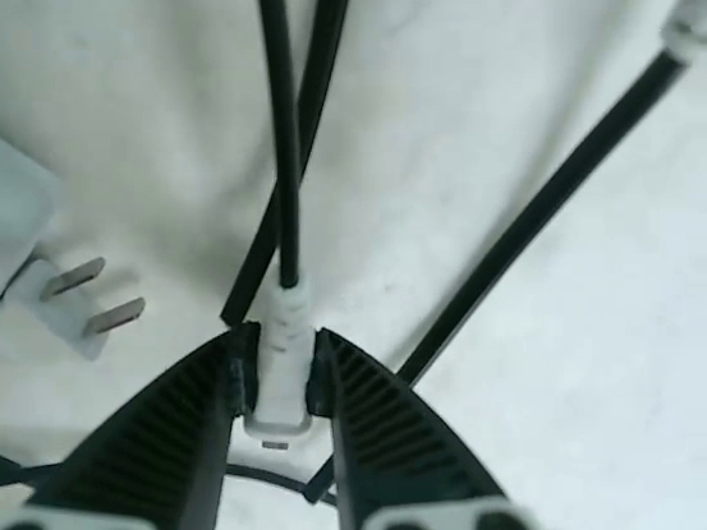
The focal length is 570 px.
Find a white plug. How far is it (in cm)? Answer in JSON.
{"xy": [279, 420], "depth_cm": 12.3}
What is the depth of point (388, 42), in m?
0.094
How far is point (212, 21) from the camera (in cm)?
9.3
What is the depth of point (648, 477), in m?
0.155
